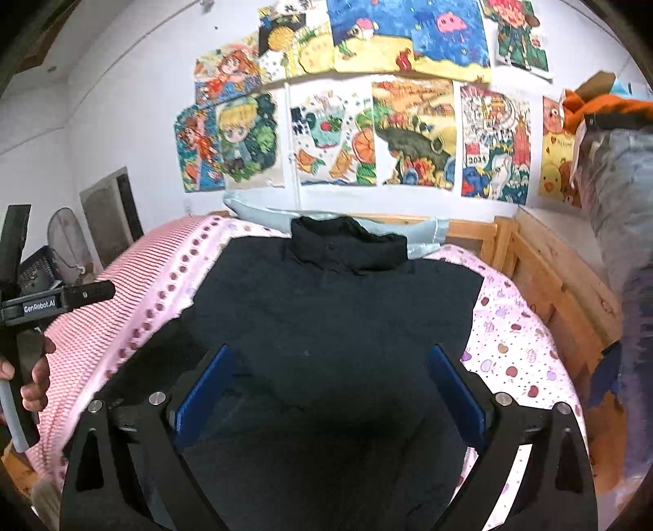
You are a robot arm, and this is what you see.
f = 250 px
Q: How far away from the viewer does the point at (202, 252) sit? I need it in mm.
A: 529
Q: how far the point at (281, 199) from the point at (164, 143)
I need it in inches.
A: 26.1
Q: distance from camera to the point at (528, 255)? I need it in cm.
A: 55.2
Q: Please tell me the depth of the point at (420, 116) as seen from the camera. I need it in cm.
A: 62.2
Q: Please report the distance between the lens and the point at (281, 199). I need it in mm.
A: 879
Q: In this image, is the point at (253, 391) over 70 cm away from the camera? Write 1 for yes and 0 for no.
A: 0
